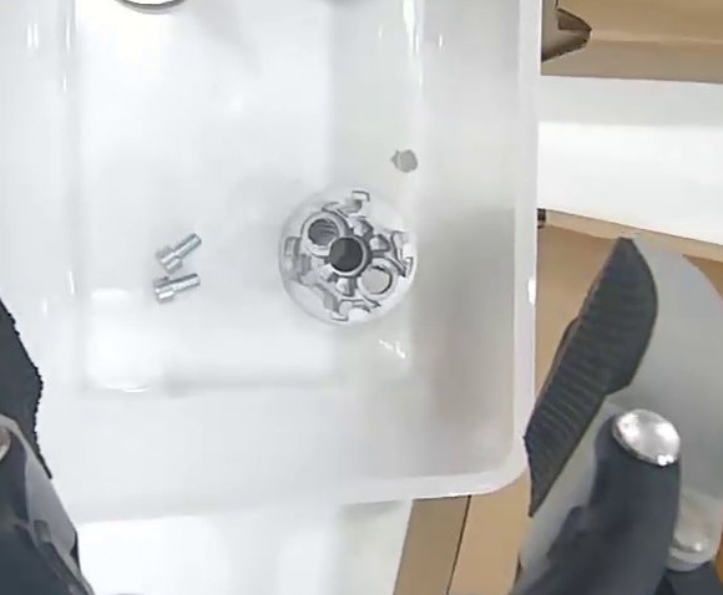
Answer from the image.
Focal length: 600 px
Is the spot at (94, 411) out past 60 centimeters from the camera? no
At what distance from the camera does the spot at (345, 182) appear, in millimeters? around 301 millimeters
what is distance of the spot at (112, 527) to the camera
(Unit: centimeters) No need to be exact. around 30 centimeters
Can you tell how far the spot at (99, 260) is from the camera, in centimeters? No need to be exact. around 28 centimeters
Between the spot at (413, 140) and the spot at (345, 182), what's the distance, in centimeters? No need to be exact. around 4 centimeters
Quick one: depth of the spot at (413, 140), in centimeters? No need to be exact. around 30 centimeters
